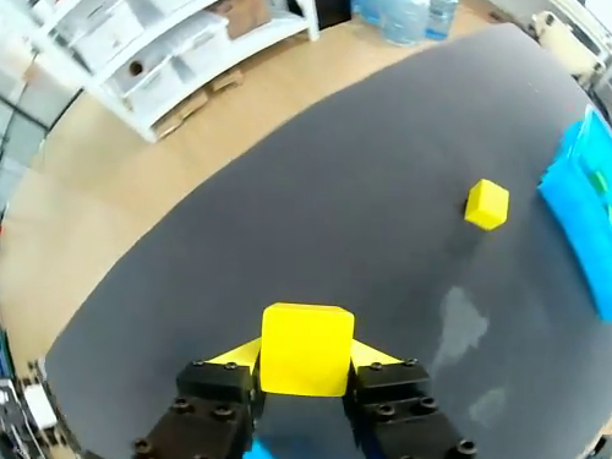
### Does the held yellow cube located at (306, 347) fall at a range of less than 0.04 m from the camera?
No.

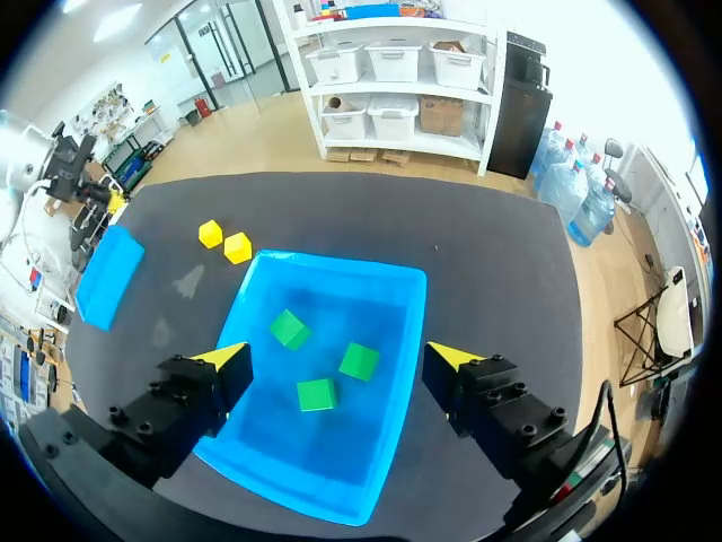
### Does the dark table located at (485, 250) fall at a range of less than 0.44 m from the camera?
Yes.

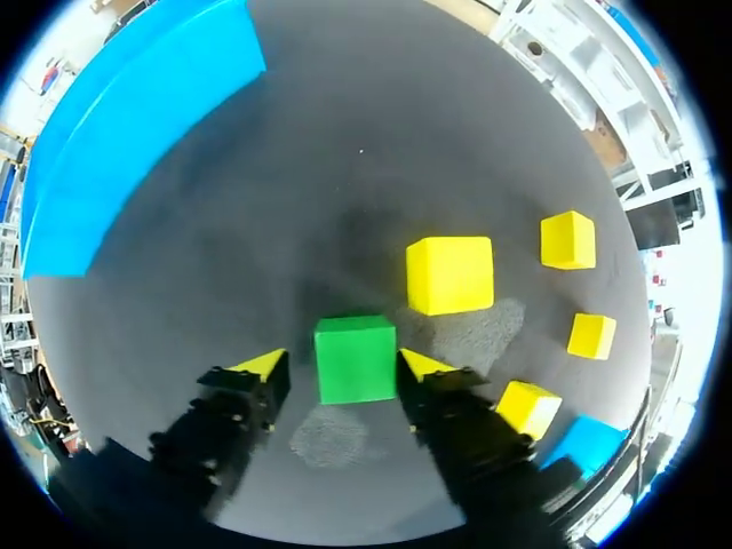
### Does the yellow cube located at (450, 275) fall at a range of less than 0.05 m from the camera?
No.

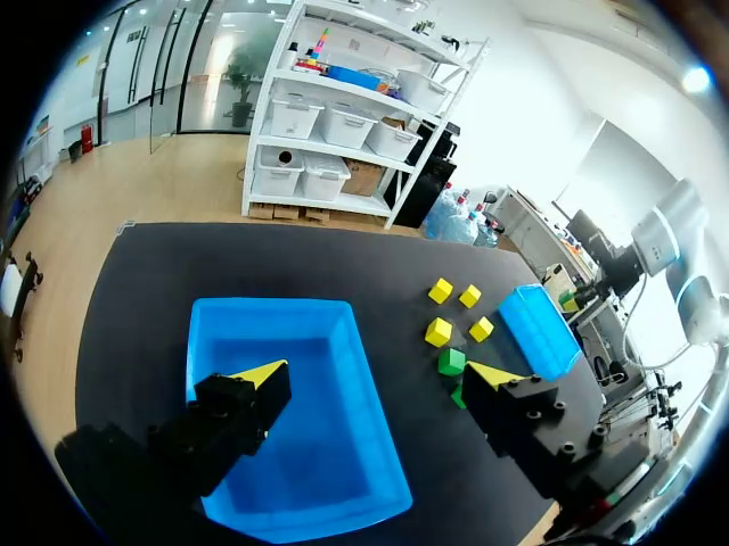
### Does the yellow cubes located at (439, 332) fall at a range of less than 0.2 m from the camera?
No.

